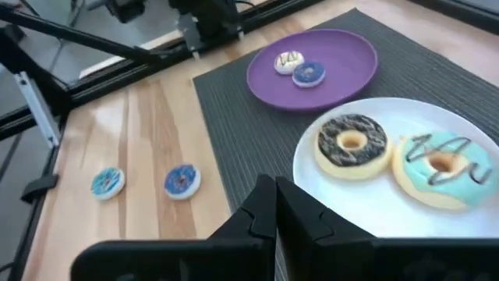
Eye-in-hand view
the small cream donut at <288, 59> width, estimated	51 mm
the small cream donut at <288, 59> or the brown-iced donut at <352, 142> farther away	the small cream donut
